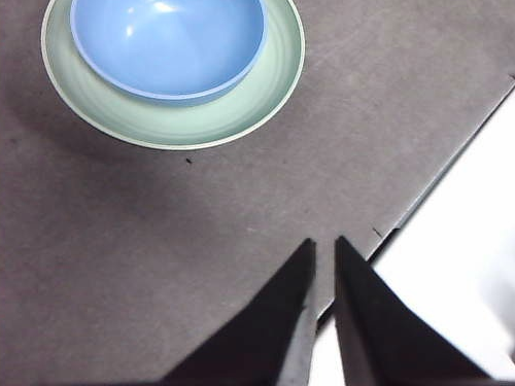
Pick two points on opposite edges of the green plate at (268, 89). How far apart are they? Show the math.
Actual size ≈ 19.8 cm
Edges: (41, 43), (304, 43)
Apparent size = 304 - 41 = 263 px
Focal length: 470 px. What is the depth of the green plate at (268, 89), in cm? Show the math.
Distance = focal length · actual size / apparent size = 470 · 19.8 / 263 = 35.4 cm
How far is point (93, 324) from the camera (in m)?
0.308
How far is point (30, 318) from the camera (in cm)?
30.2
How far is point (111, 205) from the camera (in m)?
0.340
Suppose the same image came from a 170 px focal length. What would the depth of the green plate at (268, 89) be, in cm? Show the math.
Distance = focal length · actual size / apparent size = 170 · 19.8 / 263 = 12.8 cm
